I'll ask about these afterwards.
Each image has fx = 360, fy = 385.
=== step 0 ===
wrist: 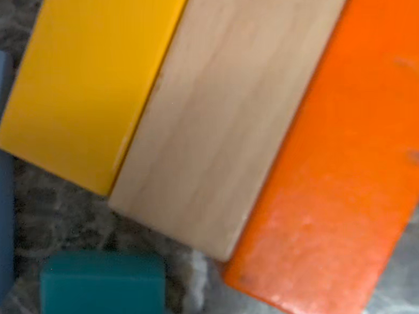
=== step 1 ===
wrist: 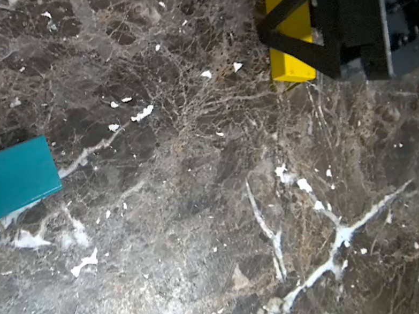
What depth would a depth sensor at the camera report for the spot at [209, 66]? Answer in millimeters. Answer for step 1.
261 millimetres

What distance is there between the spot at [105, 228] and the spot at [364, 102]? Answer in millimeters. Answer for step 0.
65 millimetres

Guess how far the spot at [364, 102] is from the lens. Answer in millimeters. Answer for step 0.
84 millimetres

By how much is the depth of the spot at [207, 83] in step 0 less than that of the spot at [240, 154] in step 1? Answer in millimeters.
192 millimetres

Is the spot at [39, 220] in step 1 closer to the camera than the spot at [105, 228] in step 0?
no

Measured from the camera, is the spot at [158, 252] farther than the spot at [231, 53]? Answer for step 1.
no

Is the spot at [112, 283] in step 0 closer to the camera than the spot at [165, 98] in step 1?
yes

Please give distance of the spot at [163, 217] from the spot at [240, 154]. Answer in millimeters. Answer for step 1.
74 millimetres

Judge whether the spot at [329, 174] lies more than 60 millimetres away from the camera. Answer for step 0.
yes

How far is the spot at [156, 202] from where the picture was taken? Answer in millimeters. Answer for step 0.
81 millimetres

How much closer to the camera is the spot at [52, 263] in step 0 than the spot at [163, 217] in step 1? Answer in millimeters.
147 millimetres

